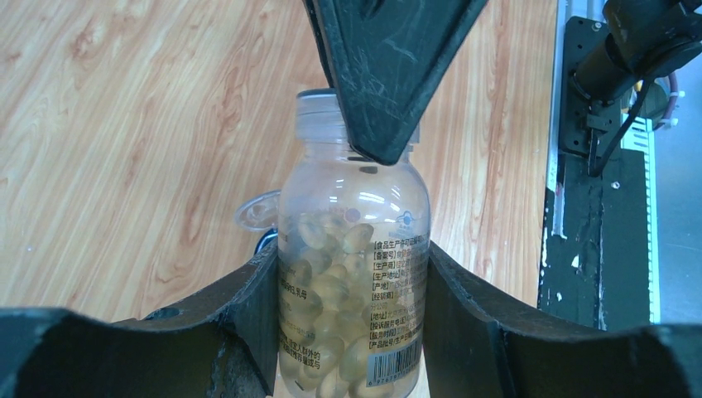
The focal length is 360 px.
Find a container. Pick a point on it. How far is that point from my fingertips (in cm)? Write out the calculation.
Where the fingertips would meet: pixel (354, 244), depth ≈ 14.9 cm
Container: pixel (354, 220), depth ≈ 9.8 cm
Forward = object depth − fingertip depth = 9.8 − 14.9 = -5.1 cm
Right of the fingertips ≈ 0.1 cm
Down from the fingertips ≈ -1.3 cm
Total distance = √(forward² + right² + down²) = √((-5.1)² + 0.1² + (-1.3)²) = 5.3 cm
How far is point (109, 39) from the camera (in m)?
0.412
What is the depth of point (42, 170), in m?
0.363
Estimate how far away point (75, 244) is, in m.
0.345
